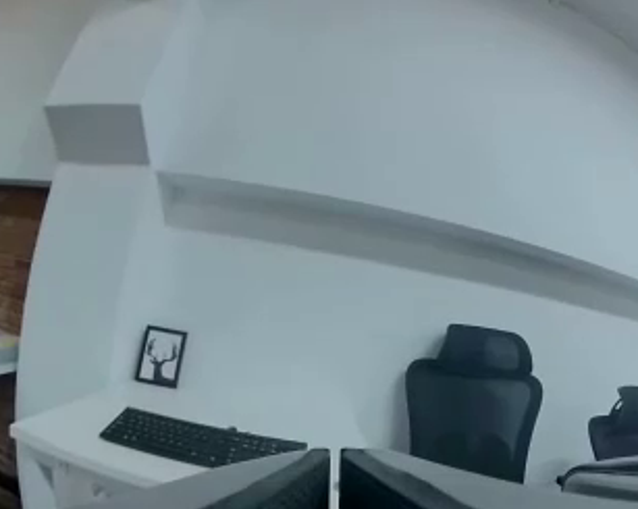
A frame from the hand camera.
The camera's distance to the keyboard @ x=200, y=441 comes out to fifty-eight centimetres.
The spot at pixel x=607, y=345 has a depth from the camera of one hundred eleven centimetres.
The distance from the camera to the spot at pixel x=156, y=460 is forty-nine centimetres.
